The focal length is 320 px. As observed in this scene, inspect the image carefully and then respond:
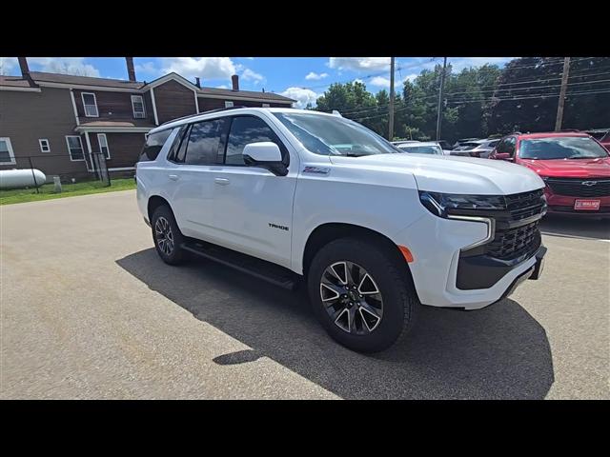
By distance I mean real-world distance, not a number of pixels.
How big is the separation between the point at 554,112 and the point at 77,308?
52246 mm

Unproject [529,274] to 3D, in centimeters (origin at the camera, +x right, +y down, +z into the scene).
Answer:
(164, 34, 238)

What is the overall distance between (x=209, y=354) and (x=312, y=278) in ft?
3.39

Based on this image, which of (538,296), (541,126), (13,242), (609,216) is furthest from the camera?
(541,126)

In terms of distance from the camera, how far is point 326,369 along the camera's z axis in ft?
7.82

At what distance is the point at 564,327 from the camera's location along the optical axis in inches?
112

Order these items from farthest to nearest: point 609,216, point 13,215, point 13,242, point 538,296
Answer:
point 13,215 → point 13,242 → point 609,216 → point 538,296

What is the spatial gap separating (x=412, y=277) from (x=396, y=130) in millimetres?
60073

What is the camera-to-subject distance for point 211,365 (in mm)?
2490

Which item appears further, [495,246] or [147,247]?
[147,247]

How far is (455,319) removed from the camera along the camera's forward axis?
307 centimetres

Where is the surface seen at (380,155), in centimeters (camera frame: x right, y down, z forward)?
(66, -63, 283)

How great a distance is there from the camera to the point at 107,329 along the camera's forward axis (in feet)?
10.1

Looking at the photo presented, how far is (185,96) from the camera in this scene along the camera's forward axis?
84.5ft

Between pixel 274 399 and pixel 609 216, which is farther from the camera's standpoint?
pixel 609 216

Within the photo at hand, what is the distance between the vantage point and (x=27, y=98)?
68.1 feet

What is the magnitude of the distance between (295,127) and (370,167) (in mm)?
1002

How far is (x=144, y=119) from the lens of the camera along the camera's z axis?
24.5 m

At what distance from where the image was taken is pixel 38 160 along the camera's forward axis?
21141 mm

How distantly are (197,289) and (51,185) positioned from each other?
870 inches

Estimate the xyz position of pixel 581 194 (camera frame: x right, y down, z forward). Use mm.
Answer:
(4814, -588, 5648)

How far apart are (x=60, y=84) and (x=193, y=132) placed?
2392 centimetres

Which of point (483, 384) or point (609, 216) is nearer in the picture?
point (483, 384)
